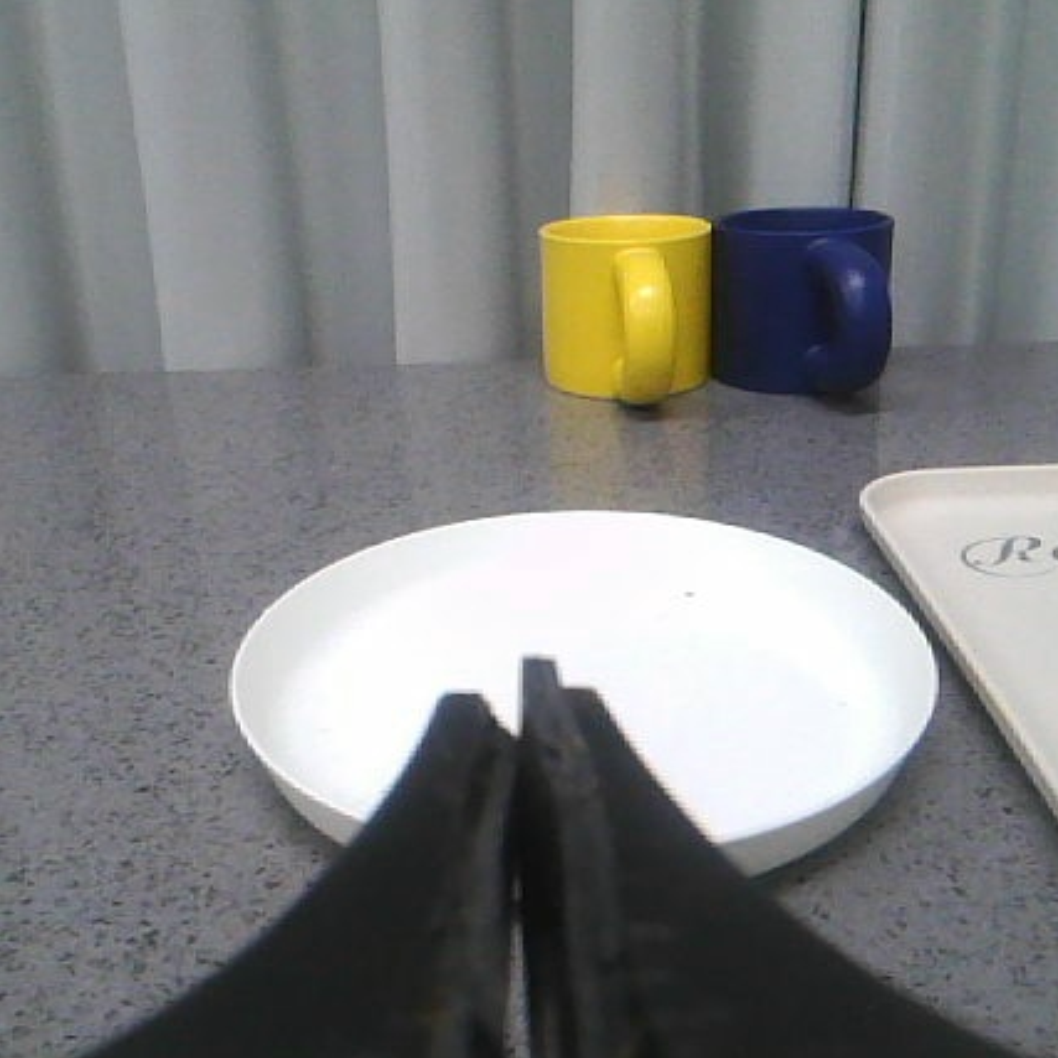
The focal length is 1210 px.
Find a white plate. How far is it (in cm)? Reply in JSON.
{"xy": [585, 662], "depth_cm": 36.3}
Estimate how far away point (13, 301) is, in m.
0.693
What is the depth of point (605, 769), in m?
0.101
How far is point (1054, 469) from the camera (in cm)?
45.8
